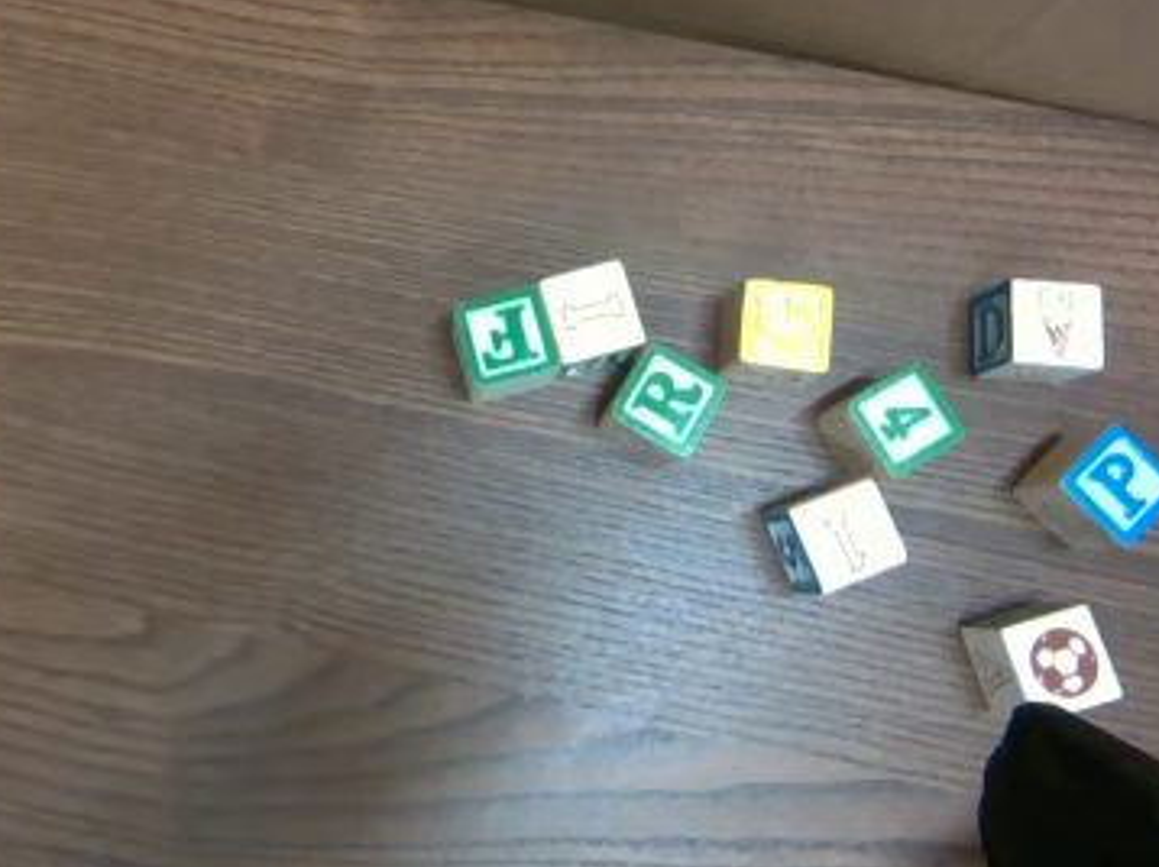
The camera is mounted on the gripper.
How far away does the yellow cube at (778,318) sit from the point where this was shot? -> Somewhere near 356 millimeters.
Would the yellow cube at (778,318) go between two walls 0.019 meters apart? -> no
